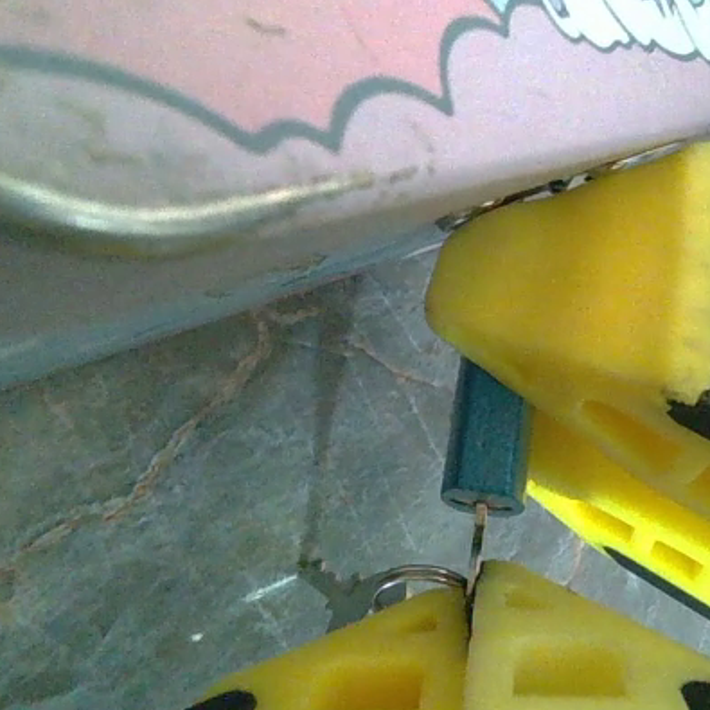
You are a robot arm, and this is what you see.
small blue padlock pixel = (488, 439)
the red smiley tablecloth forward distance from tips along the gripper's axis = not visible
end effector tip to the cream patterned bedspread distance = no cream patterned bedspread in view
